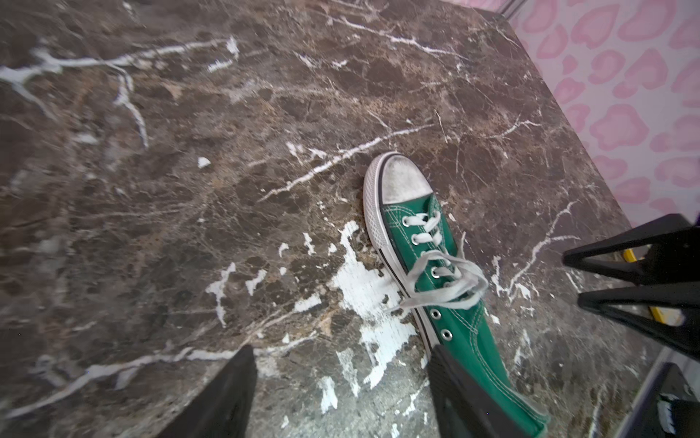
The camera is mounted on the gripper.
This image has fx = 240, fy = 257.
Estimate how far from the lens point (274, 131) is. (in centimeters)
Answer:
Maybe 25.7 cm.
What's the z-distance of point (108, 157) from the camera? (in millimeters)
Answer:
Close to 194 mm.
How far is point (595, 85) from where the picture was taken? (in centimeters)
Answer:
Approximately 54.7 cm.
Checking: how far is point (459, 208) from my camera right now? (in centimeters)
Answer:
Estimated at 32.5 cm.
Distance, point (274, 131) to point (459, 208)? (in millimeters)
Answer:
~248 mm
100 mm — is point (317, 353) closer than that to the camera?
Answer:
no
